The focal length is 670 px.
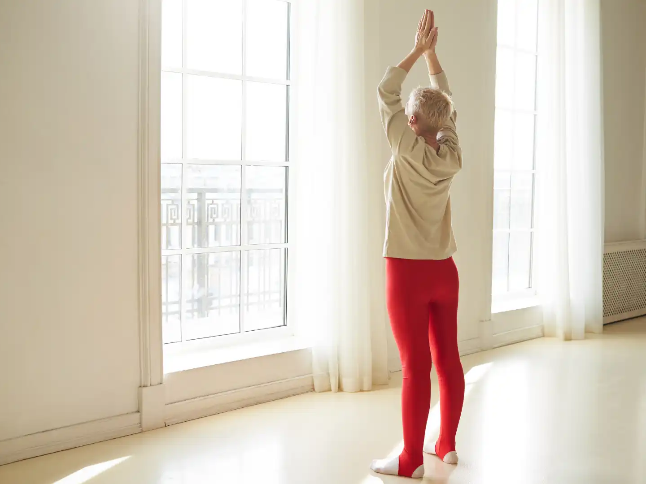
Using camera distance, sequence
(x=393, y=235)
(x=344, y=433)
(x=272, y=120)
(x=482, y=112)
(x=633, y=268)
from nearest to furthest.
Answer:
(x=393, y=235)
(x=344, y=433)
(x=272, y=120)
(x=482, y=112)
(x=633, y=268)

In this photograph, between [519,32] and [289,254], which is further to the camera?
[519,32]

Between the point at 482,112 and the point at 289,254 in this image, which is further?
the point at 482,112

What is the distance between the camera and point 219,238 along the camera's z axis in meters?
3.48

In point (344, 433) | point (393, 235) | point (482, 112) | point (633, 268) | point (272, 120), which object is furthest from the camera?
point (633, 268)

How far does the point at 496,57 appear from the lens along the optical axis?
4658mm

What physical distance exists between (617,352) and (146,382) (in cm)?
321

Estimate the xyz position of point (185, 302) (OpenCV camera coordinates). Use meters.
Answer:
(-0.69, 0.30, 3.37)

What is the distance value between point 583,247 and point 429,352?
10.4 feet

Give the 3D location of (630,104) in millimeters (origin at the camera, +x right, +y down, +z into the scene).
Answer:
(2684, -1198, 5805)

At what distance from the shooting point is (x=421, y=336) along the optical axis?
7.82 ft

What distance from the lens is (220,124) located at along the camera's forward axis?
3461 millimetres

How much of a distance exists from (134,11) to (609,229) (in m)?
4.35

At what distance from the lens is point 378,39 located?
373cm

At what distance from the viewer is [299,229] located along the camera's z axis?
3.70m

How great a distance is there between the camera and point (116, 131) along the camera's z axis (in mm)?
2834

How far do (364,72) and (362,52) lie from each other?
103 mm

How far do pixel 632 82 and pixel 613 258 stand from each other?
5.17 ft

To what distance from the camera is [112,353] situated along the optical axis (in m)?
2.88

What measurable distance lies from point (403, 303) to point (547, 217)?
2.99 metres

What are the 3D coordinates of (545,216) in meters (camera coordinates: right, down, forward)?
(1.67, -0.19, 5.02)

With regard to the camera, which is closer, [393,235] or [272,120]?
[393,235]

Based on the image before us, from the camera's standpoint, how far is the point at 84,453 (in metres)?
2.71
